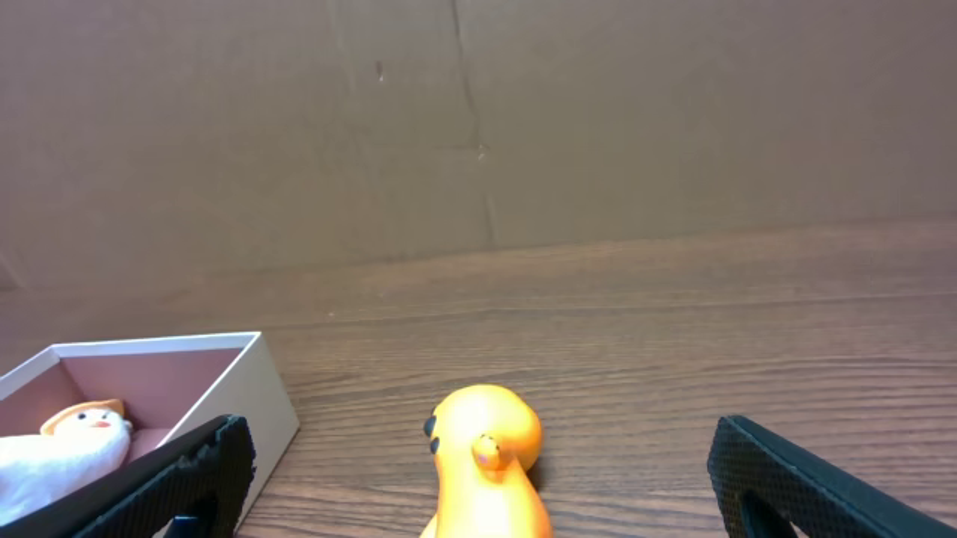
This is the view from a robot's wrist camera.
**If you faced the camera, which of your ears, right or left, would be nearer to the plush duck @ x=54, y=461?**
right

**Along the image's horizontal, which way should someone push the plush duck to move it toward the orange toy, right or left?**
right

